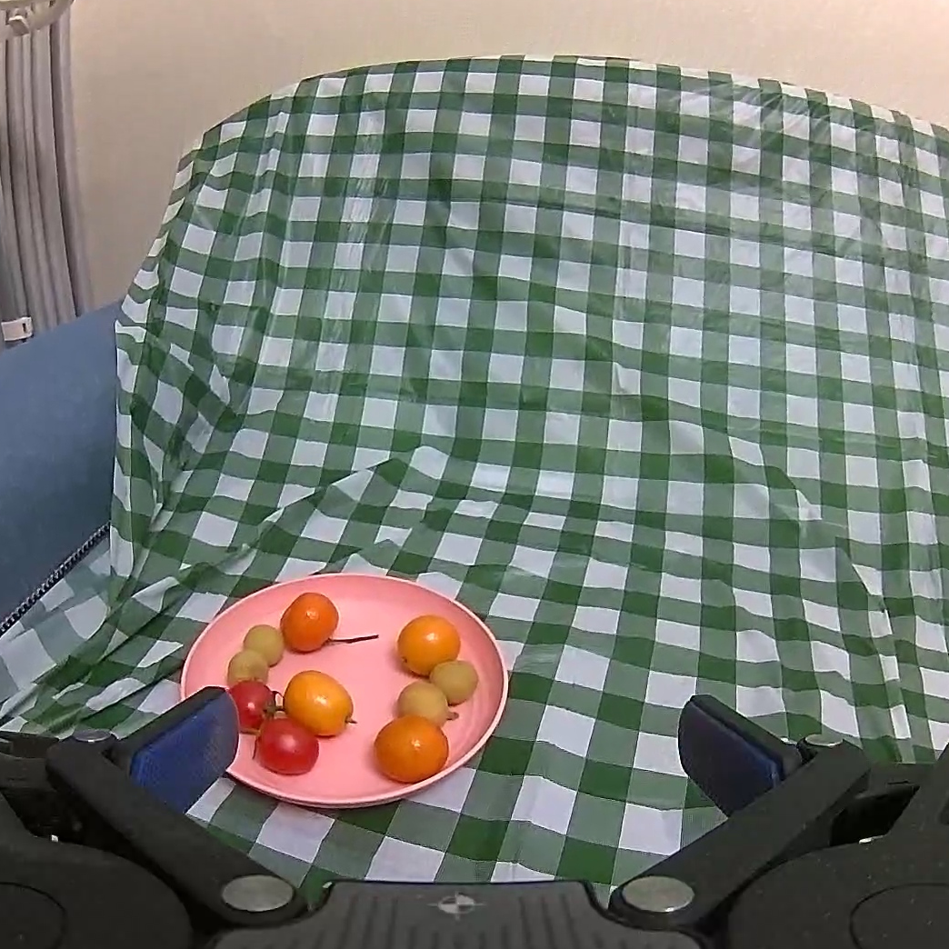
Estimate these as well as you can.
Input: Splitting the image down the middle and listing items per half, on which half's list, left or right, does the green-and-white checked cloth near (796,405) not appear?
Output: left
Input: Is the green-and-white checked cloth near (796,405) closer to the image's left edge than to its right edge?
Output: no
